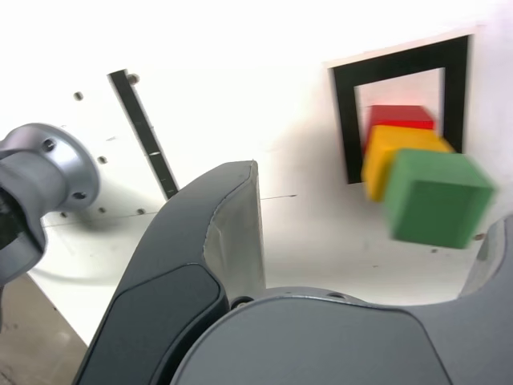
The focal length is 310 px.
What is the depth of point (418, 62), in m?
0.23
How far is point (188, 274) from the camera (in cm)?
7.2
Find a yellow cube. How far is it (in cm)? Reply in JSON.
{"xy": [389, 139], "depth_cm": 19.7}
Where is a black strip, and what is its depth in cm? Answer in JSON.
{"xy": [127, 95], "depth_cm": 28.7}
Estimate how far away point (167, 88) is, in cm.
27.7
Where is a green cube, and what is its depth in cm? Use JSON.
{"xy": [438, 194], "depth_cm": 14.4}
